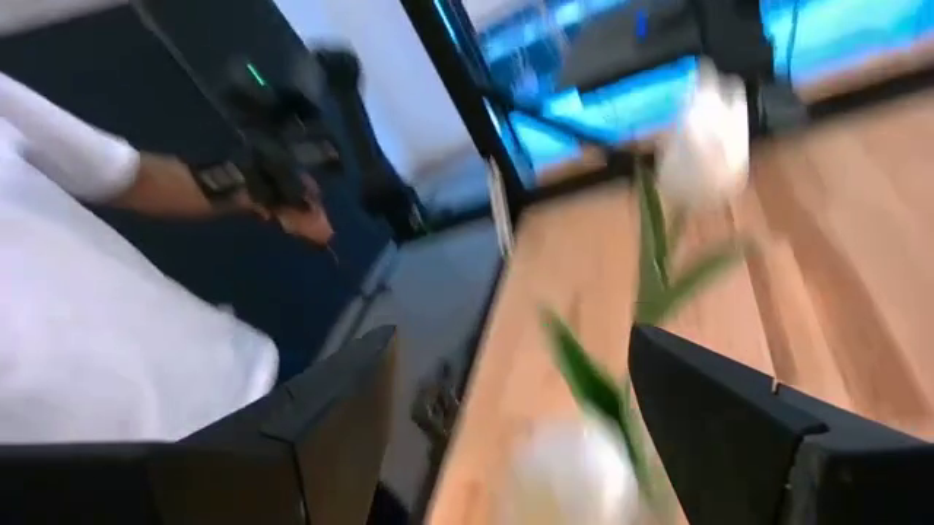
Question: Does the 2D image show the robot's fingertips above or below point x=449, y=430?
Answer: Above.

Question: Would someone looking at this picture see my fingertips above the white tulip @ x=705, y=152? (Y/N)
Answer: N.

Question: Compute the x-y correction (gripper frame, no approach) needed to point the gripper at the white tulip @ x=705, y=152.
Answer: 2.9 inches to the right; 1.3 inches up.

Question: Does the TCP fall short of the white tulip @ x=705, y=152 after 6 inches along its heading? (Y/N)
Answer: N.

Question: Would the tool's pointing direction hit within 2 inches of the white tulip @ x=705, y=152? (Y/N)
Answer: N.

